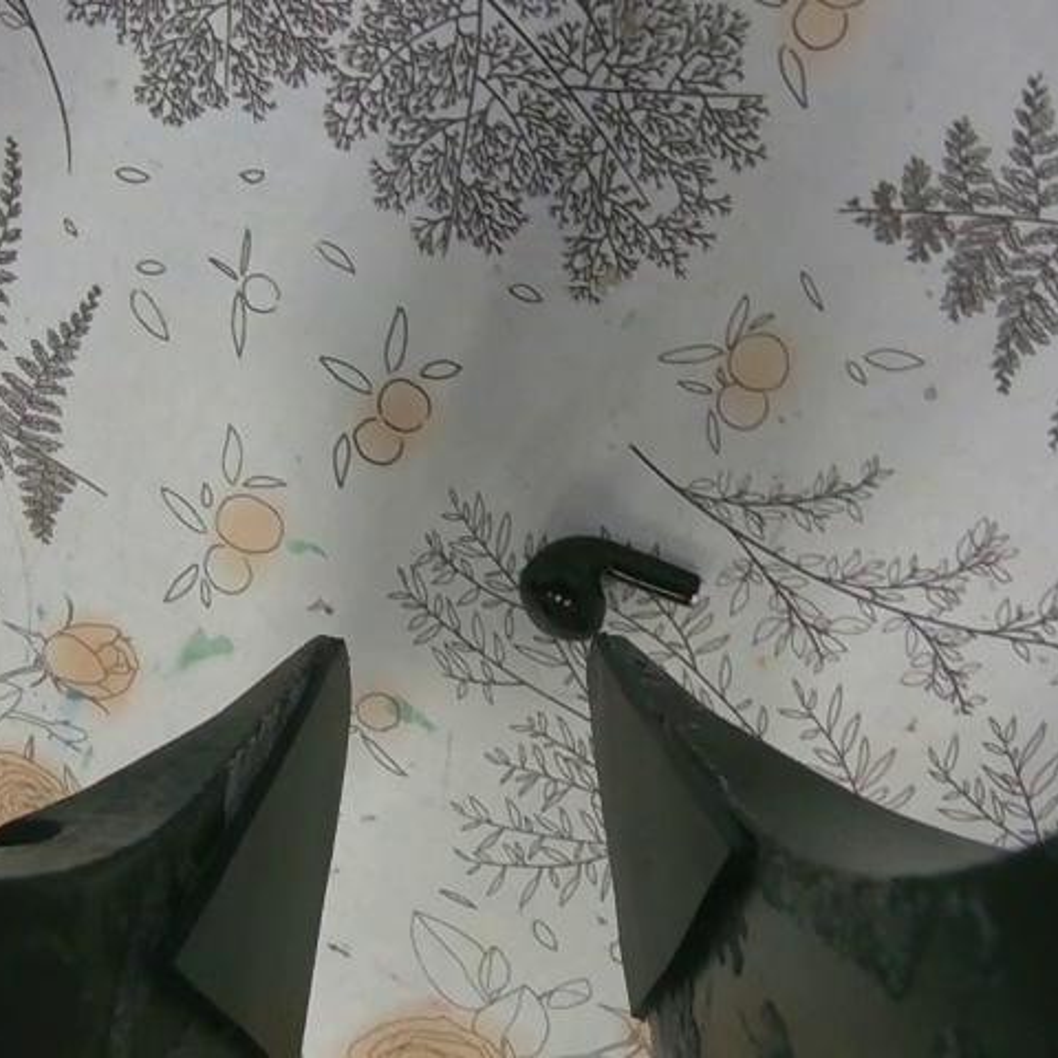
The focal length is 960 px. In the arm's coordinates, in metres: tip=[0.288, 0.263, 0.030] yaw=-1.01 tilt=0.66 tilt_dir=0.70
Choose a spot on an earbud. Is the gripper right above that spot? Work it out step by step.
Earbud: at (563, 594)
Where the gripper would land: (484, 607)
Offset right in the image ~ 0.015 m
Offset up in the image ~ 0.006 m
Image right, in the arm's axes = (cos(yaw), sin(yaw)) = (cos(-1.01), sin(-1.01)) = (0.532, -0.847)
Image up, in the arm's axes = (-sin(yaw), cos(yaw)) = (0.847, 0.532)
Move = offset right * image right + offset up * image up = 0.015 * (0.532, -0.847) + 0.006 * (0.847, 0.532) = (0.013, -0.010) m
Goal = tip + move = (0.288, 0.263) + (0.013, -0.010) = (0.301, 0.253) m
Distance to move = sqrt(0.013**2 + (-0.010)**2) = 0.016 m
Lined up (within 0.02 m)? 0.016 < 0.02, so yes
